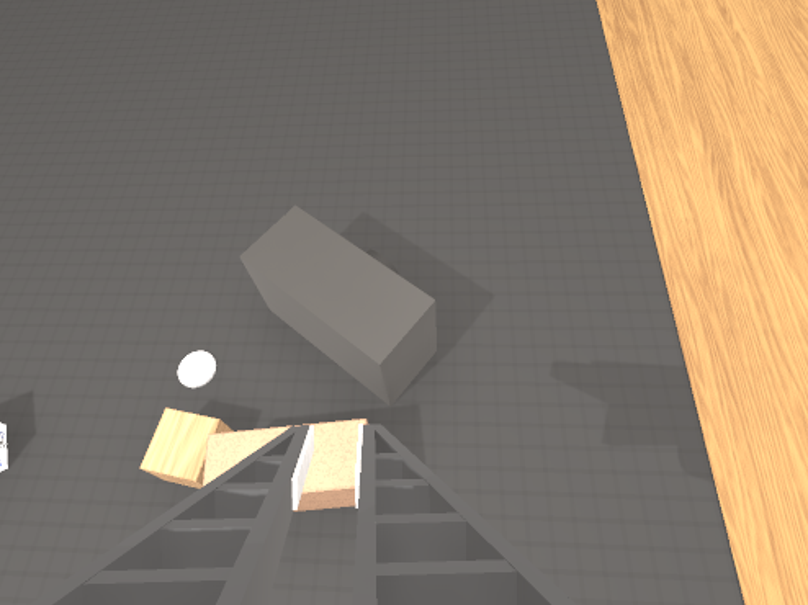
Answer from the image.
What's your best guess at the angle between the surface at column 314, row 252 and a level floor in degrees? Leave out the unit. 0
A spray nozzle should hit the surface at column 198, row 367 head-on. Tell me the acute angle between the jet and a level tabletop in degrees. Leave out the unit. 90
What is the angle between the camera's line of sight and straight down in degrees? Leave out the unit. 28
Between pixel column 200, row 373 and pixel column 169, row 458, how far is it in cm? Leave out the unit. 6.2
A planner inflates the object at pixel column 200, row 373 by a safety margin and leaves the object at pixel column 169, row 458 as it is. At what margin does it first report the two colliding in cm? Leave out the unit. 2.1
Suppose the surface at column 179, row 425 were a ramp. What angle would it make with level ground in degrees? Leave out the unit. 0
